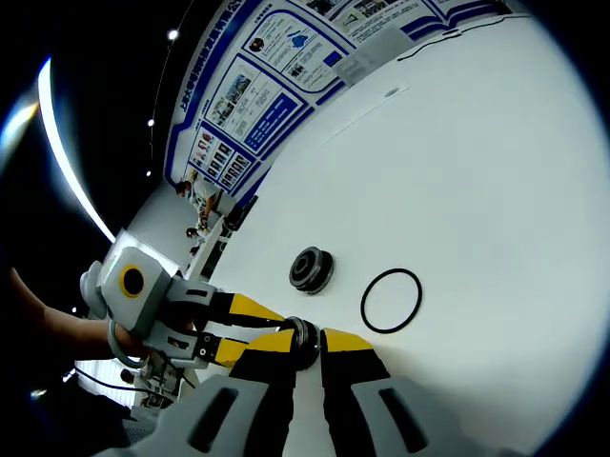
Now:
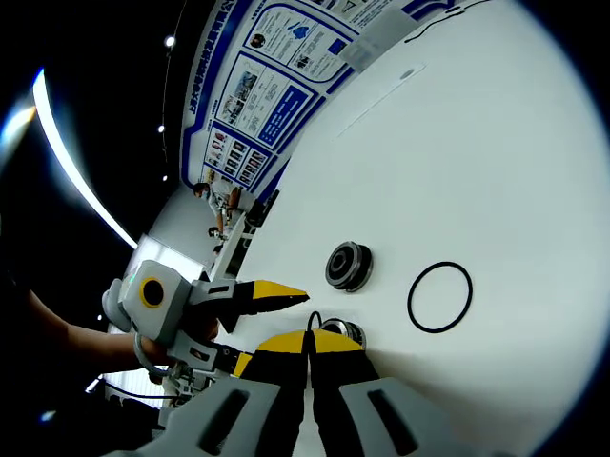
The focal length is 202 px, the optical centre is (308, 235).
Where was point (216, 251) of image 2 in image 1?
[193, 253]
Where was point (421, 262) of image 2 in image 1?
[376, 268]
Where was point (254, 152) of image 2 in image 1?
[238, 156]
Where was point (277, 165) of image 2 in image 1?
[259, 171]
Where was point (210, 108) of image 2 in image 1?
[200, 107]
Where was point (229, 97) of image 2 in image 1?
[220, 98]
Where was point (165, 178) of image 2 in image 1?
[149, 173]
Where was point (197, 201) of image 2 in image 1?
[178, 199]
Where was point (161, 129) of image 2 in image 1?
[151, 122]
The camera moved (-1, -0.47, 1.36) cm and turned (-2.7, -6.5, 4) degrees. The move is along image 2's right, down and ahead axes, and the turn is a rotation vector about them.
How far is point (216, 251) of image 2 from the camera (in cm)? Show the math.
Match in image 1: (193, 253)
Lens distortion: too large to triangulate
Depth by eye ≈ 318.0 cm
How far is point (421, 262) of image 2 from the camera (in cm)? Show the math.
Match in image 1: (376, 268)
Lens distortion: too large to triangulate
Depth by eye ≈ 11.9 cm
